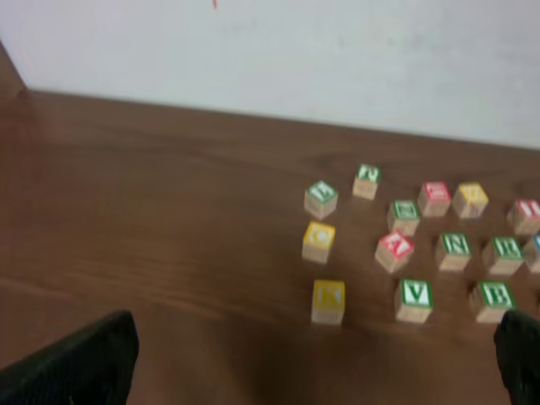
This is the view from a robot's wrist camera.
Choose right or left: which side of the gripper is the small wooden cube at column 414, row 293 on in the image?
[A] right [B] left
[A] right
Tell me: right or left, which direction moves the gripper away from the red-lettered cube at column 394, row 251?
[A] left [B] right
[A] left
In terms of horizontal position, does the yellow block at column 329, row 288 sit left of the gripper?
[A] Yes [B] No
[B] No
